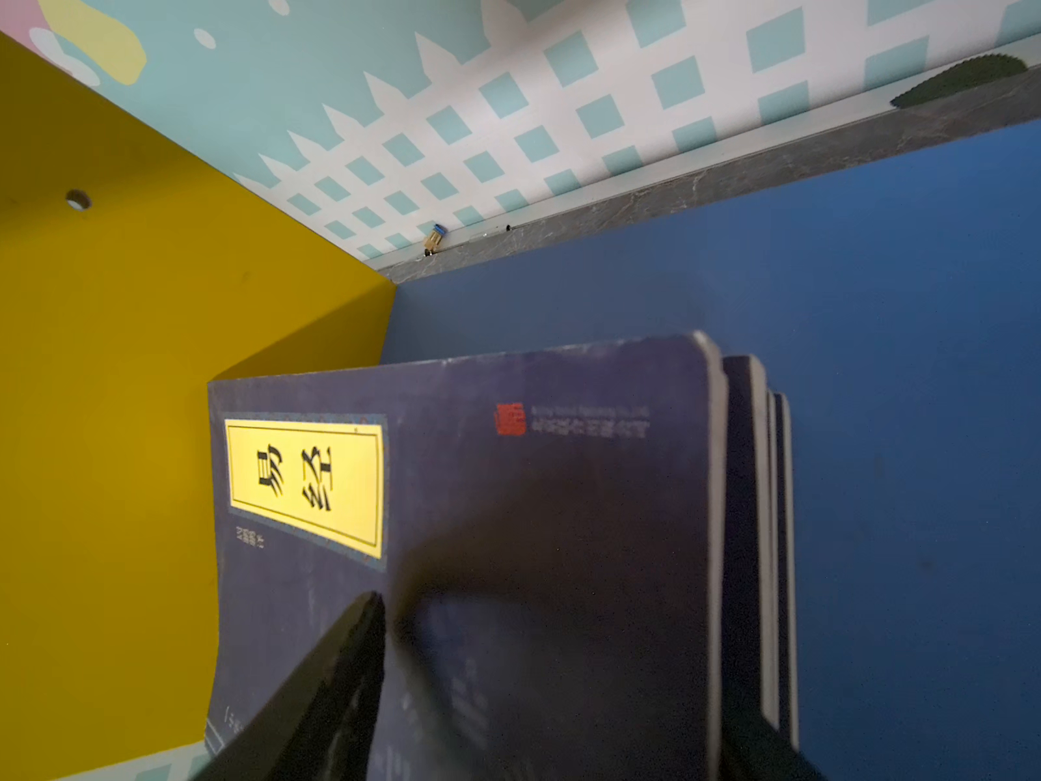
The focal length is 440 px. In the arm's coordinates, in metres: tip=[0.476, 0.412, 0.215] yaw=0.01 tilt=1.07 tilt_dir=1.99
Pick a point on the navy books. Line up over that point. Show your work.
Navy books: at (538, 541)
Going straight down, the gripper lands at: (505, 623)
Gap right in the image: about 0.023 m
Gap up in the image: about 0.012 m
Image right, in the arm's axes = (cos(yaw), sin(yaw)) = (cos(0.01), sin(0.01)) = (1.000, 0.010)
Image up, in the arm's axes = (-sin(yaw), cos(yaw)) = (-0.010, 1.000)
Move = gap right * image right + gap up * image up = 0.023 * (1.000, 0.010) + 0.012 * (-0.010, 1.000) = (0.023, 0.012) m
New position = tip + move = (0.476, 0.412) + (0.023, 0.012) = (0.499, 0.424) m
Length of the move = sqrt(0.023^2 + 0.012^2) = 0.026 m
Already lined up (within 0.02 m)? 0.026 >= 0.02, so no
